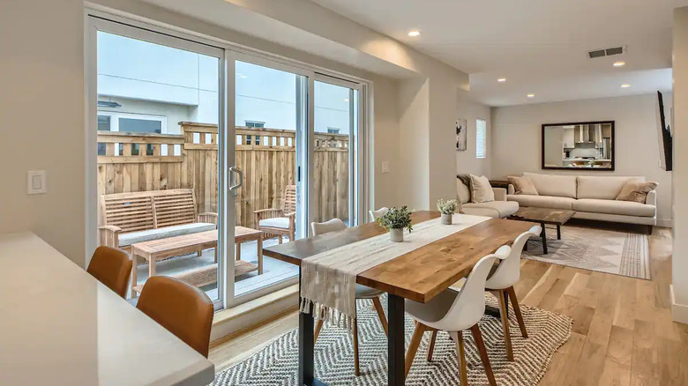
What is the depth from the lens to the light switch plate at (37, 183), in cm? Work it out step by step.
Opposite edges: (37, 170), (37, 194)
Actual size across the line of sight: about 11.4 cm
Size in the image = 194 - 170 = 24 px
Focal length: about 380 px
Depth = focal length * actual size / size in the image = 380 * 11.4 / 24 = 180.5 cm
